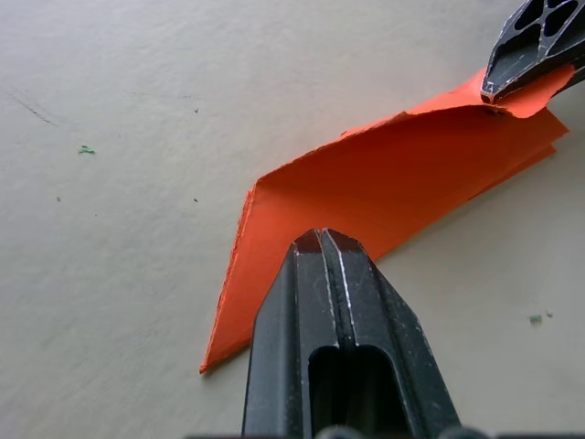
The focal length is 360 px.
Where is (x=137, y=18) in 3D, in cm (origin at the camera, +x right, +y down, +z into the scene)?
(-5.9, -7.6, 13.5)

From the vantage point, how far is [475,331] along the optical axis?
10.3 centimetres

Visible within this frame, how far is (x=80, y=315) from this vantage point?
0.090 metres

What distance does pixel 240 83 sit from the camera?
0.128m

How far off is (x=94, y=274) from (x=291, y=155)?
68mm

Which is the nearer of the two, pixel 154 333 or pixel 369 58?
pixel 154 333

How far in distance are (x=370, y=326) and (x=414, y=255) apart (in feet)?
0.189

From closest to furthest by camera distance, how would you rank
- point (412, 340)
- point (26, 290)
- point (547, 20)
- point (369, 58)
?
1. point (412, 340)
2. point (26, 290)
3. point (547, 20)
4. point (369, 58)

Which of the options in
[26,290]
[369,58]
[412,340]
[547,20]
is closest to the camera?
[412,340]

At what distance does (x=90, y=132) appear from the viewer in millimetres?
112

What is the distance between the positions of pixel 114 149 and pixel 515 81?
133 mm

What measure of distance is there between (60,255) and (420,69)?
14.2 cm

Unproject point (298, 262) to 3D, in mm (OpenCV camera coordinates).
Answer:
(1, 9, 76)

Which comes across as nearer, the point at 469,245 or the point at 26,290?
the point at 26,290

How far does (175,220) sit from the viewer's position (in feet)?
0.342

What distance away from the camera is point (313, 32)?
0.474ft

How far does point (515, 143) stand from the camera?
13.1 cm

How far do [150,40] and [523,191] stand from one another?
0.146 metres

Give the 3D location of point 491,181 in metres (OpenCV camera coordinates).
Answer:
(0.069, -0.013, 0.125)

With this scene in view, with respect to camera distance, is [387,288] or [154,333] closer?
[387,288]

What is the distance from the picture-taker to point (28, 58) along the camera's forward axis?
0.395 feet

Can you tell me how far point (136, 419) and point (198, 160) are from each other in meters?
0.072

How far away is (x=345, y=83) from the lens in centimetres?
13.5
